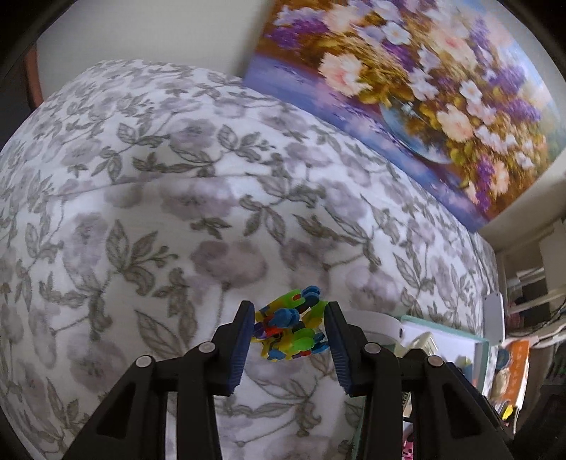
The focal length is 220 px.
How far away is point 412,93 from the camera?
0.229 meters

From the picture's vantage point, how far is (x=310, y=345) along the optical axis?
11.1 centimetres

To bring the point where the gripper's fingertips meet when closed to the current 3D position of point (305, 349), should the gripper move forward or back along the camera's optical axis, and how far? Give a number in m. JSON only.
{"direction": "back", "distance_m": 0.019}

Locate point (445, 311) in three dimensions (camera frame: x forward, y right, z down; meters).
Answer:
(0.261, 0.246, 0.097)

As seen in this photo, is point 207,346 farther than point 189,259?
No

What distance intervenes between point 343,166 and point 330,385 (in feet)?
0.899

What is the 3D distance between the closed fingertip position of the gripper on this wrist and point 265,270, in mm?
73

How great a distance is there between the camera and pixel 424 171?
325 mm

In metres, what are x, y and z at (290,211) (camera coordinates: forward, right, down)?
(0.228, 0.004, -0.039)

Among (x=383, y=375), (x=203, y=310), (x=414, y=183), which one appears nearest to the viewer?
(x=383, y=375)

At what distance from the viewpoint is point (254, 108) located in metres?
0.279

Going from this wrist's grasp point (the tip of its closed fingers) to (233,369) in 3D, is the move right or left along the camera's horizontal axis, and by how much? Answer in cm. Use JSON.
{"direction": "left", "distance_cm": 1.9}

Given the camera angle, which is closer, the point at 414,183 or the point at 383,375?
the point at 383,375

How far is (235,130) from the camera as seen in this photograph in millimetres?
250

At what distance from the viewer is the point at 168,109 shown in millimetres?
233

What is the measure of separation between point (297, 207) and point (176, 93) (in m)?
0.278

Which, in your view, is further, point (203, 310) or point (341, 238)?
point (341, 238)

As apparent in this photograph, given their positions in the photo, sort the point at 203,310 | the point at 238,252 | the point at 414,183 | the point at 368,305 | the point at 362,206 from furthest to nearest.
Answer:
the point at 414,183 > the point at 362,206 > the point at 368,305 > the point at 238,252 > the point at 203,310

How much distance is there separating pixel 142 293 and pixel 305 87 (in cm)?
36.1

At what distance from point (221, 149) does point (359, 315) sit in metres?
0.233

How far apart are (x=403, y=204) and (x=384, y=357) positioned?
0.984 feet

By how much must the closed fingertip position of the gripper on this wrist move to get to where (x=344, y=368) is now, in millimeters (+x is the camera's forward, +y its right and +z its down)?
(-58, 22, 11)

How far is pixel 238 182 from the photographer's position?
0.689 ft

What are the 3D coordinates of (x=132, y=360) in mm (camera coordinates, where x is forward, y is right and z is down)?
(131, -130, 94)

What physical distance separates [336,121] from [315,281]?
273mm

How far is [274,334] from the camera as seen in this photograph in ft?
0.398

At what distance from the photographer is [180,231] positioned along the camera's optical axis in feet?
0.609
